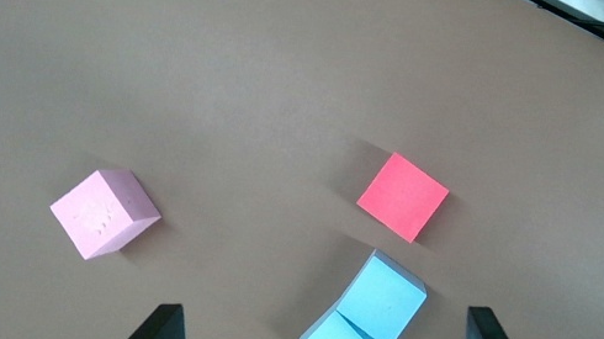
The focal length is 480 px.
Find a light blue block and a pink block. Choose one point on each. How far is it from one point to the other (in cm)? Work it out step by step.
Light blue block: at (382, 298), depth: about 43.1 cm
Pink block: at (109, 208), depth: about 45.2 cm
Offset in the image plane: about 27.0 cm
Depth offset = 45.2 - 43.1 = 2.1 cm
Distance = sqrt(offset in the image plane^2 + depth offset^2) = sqrt(27.0^2 + 2.1^2) = 27.1 cm
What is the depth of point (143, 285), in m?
0.506
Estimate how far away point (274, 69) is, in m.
0.509
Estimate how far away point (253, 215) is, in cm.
50.2
